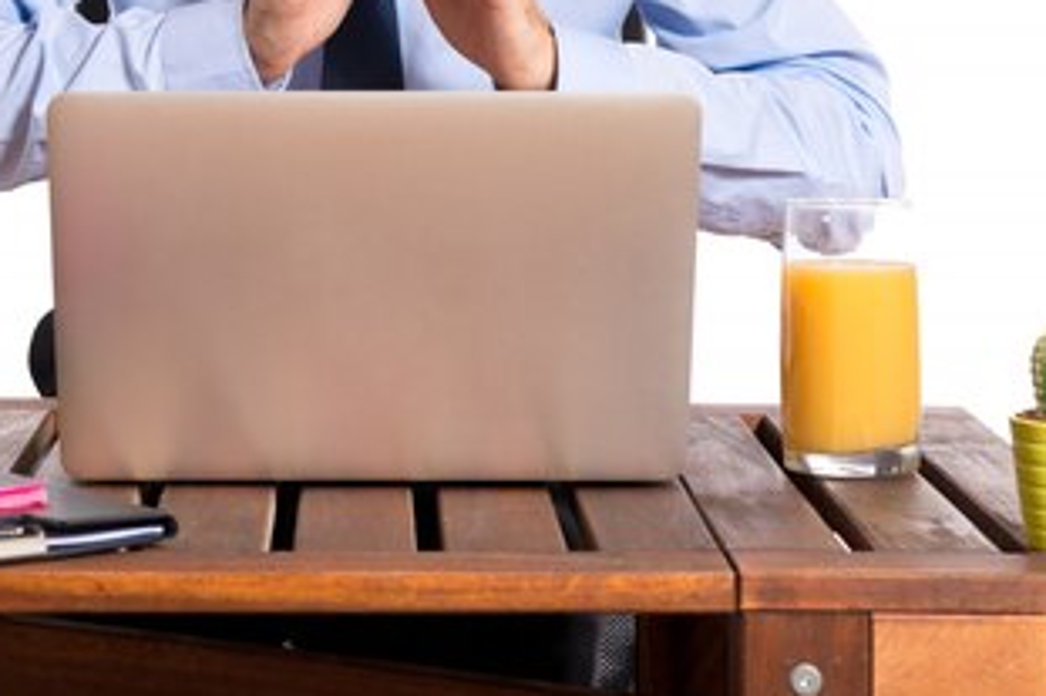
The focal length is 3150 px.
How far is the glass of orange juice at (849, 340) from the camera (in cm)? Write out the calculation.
Edges: (851, 201), (849, 478)
Actual size ~ 18.8 cm
Apparent size = sqrt((851 - 849)**2 + (478 - 201)**2) = 277 px
Distance = focal length * actual size / apparent size = 3150 * 18.8 / 277 = 213.8 cm
